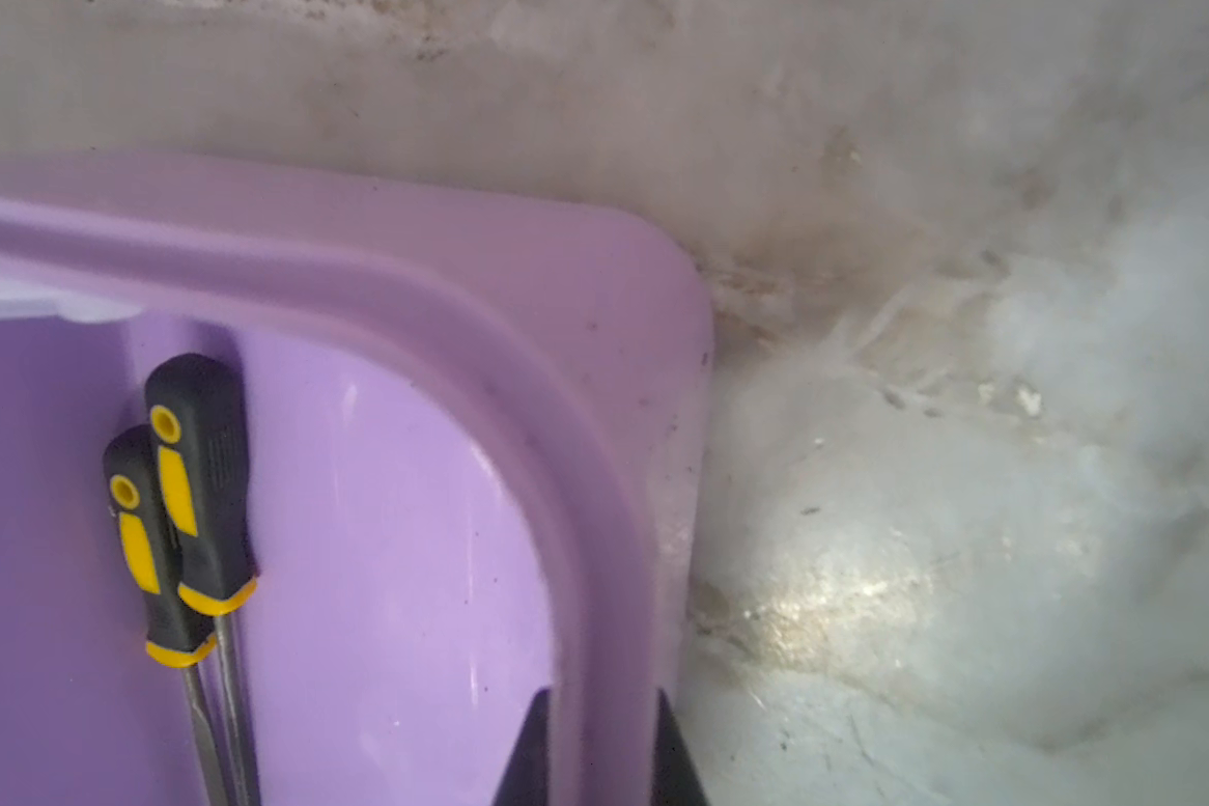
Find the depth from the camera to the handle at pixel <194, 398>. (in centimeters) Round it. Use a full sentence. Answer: Along the camera's viewing axis, the handle at pixel <194, 398> is 15 cm out.
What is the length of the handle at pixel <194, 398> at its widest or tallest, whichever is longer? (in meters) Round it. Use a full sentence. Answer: The estimate for the length of the handle at pixel <194, 398> is 0.06 m.
